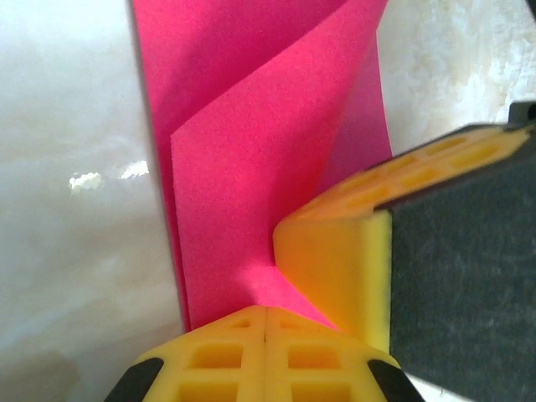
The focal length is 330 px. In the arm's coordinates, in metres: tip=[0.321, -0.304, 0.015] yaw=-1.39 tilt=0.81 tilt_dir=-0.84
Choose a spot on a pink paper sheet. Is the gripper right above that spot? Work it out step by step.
Pink paper sheet: pixel (249, 79)
Spot straight below the gripper: (265, 324)
Offset right in the image ~ -0.004 m
Offset up in the image ~ 0.067 m
Image right, in the arm's axes = (cos(yaw), sin(yaw)) = (cos(-1.39), sin(-1.39)) = (0.180, -0.984)
Image up, in the arm's axes = (-sin(yaw), cos(yaw)) = (0.984, 0.180)
Move = offset right * image right + offset up * image up = -0.004 * (0.180, -0.984) + 0.067 * (0.984, 0.180) = (0.065, 0.016) m
Target = tip + move = (0.321, -0.304) + (0.065, 0.016) = (0.386, -0.288) m
Distance to move = sqrt(0.065**2 + 0.016**2) = 0.067 m
Lined up (within 0.02 m)? 0.067 >= 0.02, so no
